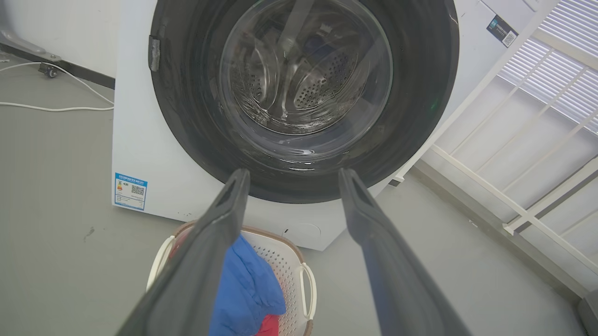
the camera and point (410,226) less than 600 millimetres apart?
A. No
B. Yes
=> A. No
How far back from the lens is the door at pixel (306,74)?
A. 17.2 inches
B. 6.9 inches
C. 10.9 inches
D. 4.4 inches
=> A. 17.2 inches
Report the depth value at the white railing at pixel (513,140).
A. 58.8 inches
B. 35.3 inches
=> A. 58.8 inches
